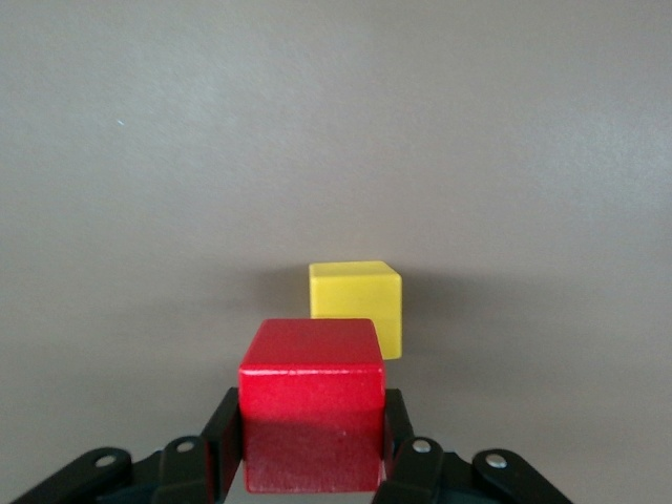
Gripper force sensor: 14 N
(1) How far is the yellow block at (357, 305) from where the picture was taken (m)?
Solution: 0.222 metres
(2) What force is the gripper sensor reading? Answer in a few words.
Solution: 14 N
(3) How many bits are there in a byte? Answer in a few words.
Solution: Eight bits
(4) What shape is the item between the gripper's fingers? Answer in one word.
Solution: Cube
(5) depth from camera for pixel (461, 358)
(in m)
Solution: 0.286 metres
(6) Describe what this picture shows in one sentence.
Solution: A black gripper holds a red block in front of a yellow block on a plain grey surface.
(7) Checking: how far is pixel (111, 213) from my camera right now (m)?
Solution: 0.252 metres
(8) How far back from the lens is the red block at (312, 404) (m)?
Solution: 0.137 metres
